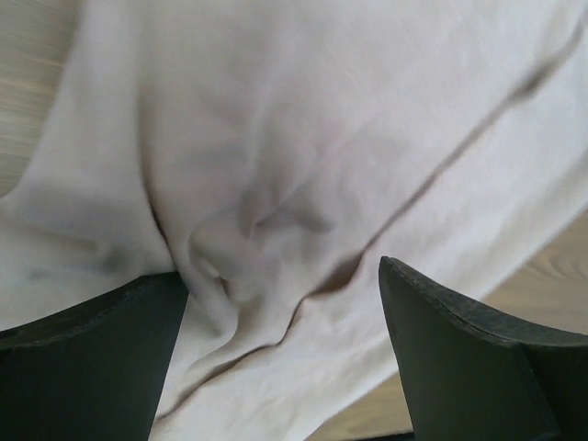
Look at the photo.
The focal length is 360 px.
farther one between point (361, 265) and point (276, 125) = point (361, 265)
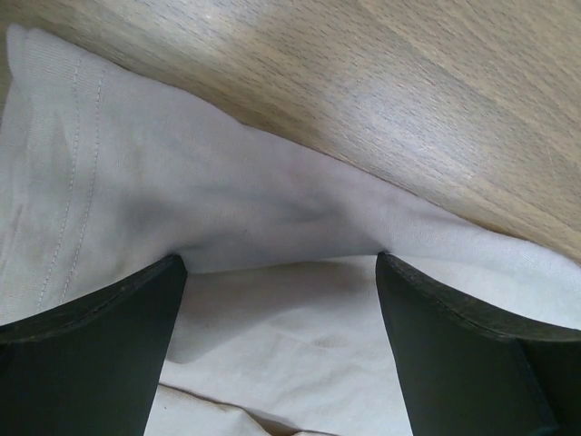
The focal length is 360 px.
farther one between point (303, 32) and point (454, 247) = point (454, 247)
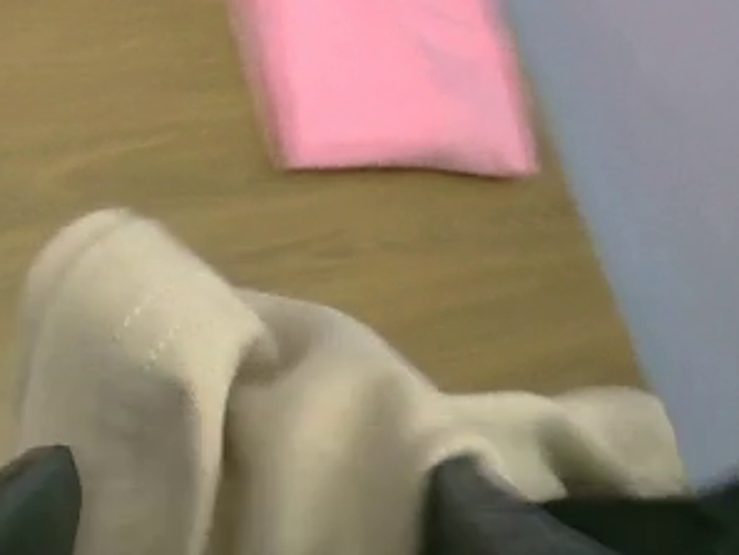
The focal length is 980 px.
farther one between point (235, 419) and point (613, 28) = point (613, 28)
